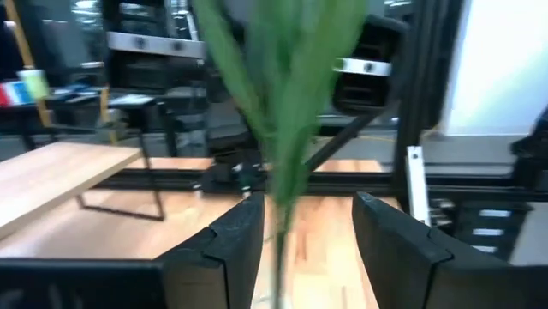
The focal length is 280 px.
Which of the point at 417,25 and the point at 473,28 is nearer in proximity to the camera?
the point at 417,25

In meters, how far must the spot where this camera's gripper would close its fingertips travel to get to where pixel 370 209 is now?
0.03

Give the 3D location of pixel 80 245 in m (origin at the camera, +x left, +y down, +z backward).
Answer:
(0.336, 0.150, -0.468)

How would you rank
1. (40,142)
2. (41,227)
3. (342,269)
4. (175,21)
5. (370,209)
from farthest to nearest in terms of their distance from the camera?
(40,142)
(41,227)
(342,269)
(175,21)
(370,209)

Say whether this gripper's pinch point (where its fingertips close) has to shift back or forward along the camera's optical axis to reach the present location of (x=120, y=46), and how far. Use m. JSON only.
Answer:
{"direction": "forward", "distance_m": 0.043}

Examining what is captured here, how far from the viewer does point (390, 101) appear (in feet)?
0.66

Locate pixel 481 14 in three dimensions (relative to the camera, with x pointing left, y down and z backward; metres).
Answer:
(-1.960, -1.365, -2.617)

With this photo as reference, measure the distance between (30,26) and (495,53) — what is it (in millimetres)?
4671

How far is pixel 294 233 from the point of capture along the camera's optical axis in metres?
0.47

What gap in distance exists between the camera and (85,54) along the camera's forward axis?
3.19 metres

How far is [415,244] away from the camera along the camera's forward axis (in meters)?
0.06

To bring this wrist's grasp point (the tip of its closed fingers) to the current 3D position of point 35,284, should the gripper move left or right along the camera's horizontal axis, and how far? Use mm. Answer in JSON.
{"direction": "left", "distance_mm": 41}

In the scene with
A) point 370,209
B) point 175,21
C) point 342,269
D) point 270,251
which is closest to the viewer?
point 370,209

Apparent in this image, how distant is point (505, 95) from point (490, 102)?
0.14 meters

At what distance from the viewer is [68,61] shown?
3089mm

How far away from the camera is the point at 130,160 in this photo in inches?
17.29

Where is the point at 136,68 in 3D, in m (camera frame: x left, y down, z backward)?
(0.084, -0.054, -0.166)

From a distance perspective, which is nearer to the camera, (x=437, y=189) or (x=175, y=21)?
(x=175, y=21)

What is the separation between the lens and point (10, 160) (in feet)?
1.42

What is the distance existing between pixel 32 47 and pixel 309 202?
12.030 ft

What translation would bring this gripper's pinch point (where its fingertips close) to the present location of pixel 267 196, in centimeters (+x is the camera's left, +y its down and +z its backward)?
(2.9, 6.4, -47.2)

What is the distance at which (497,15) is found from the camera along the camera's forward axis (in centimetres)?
258.3

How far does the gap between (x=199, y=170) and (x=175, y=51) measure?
529 millimetres

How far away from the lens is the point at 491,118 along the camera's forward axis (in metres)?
2.89

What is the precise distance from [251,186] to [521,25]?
3.32 meters

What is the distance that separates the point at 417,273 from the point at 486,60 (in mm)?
3511
